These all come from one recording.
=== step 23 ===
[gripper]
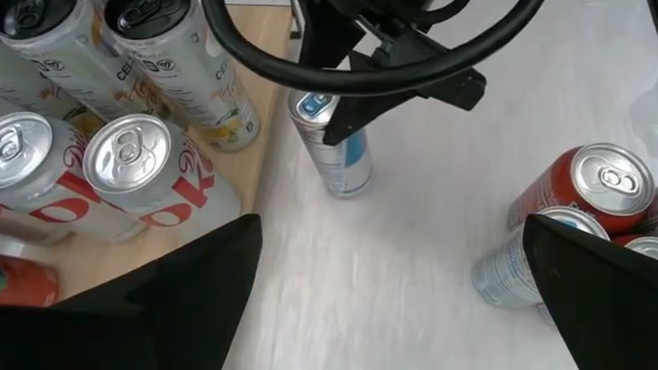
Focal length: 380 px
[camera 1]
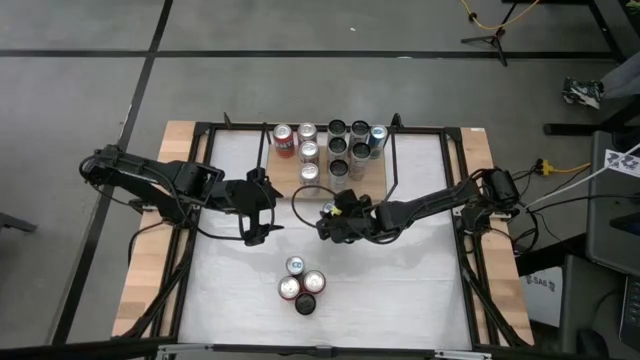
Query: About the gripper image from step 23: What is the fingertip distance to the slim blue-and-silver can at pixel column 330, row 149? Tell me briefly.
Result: 7.2 inches away.
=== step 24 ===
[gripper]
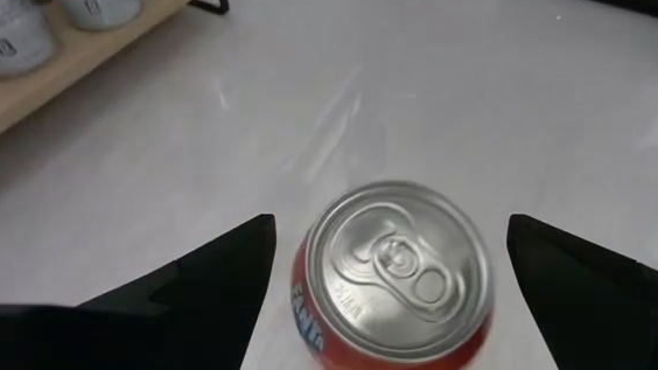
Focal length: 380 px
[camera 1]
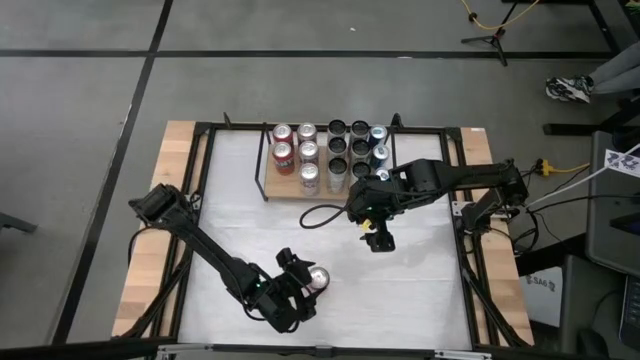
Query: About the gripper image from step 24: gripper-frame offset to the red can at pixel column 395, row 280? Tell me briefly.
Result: 0.0 inches to the right, 0.5 inches down and 0.3 inches back from the fingertips.
